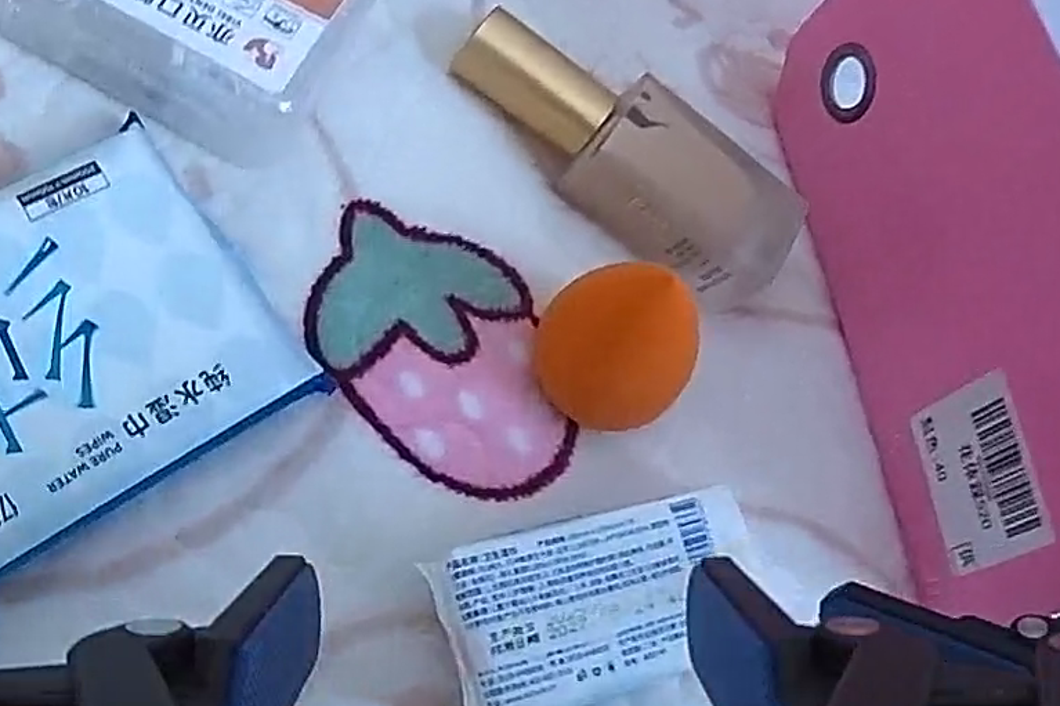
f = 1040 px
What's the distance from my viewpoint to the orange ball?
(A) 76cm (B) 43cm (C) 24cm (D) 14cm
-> C
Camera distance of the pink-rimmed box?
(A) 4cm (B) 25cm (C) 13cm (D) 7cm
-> B
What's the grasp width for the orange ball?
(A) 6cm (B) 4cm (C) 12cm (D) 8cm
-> B
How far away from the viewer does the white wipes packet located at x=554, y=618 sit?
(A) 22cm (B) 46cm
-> A
